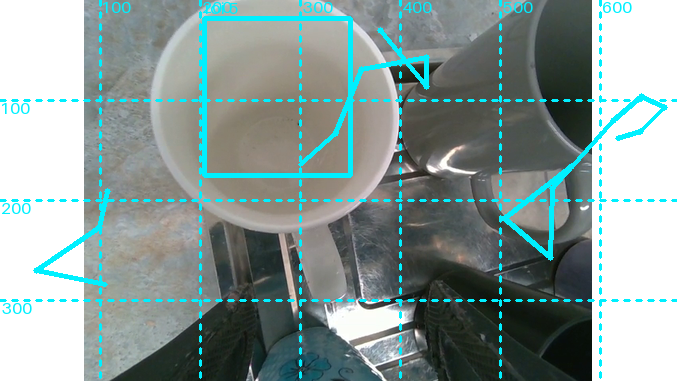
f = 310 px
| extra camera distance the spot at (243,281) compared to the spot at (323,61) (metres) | 0.065 |
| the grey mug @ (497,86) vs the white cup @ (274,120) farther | white cup |
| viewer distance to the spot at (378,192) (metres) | 0.220 |
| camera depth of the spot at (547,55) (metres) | 0.155 |
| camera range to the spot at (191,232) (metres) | 0.191 |
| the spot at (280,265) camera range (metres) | 0.202 |
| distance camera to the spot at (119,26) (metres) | 0.183 |
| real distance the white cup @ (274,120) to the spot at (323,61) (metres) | 0.069 |
